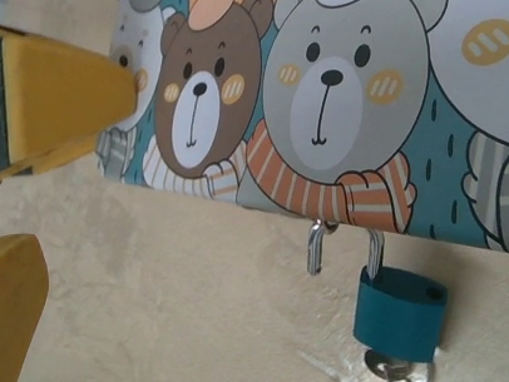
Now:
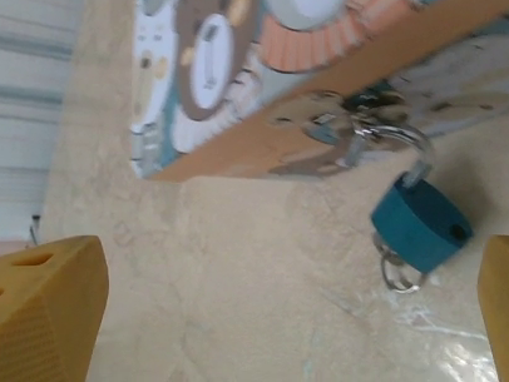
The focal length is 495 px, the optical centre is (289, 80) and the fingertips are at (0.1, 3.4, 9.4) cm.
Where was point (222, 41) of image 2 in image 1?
[211, 110]
